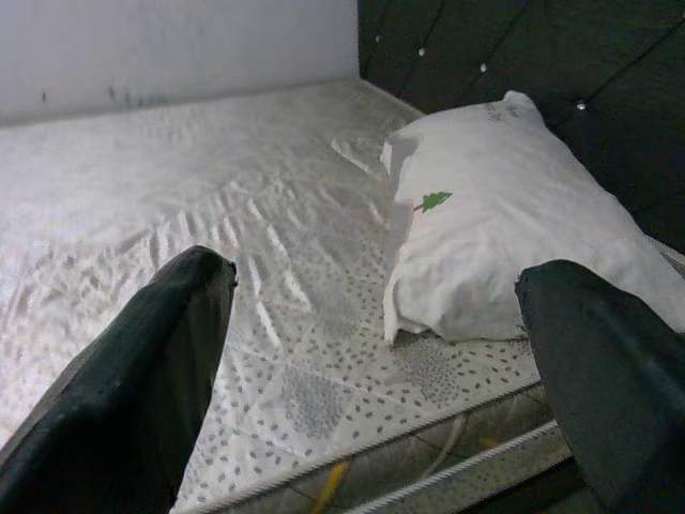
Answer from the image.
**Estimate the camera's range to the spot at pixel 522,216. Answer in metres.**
0.547 m

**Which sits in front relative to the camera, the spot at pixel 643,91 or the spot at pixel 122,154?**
The spot at pixel 643,91

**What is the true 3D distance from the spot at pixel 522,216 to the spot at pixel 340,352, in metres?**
0.285 m

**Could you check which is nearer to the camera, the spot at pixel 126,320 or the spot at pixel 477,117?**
The spot at pixel 126,320

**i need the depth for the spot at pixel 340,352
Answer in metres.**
0.553 m

